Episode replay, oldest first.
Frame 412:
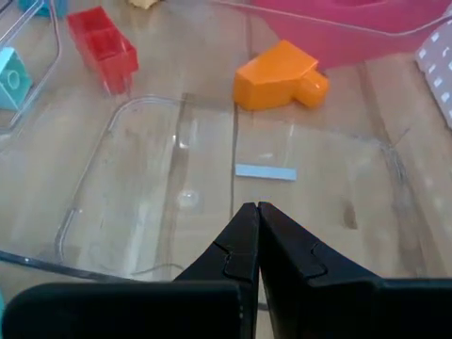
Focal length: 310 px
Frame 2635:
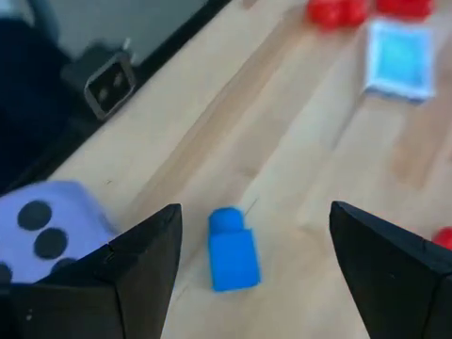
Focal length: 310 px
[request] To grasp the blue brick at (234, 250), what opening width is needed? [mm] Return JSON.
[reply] {"answer_mm": 34}
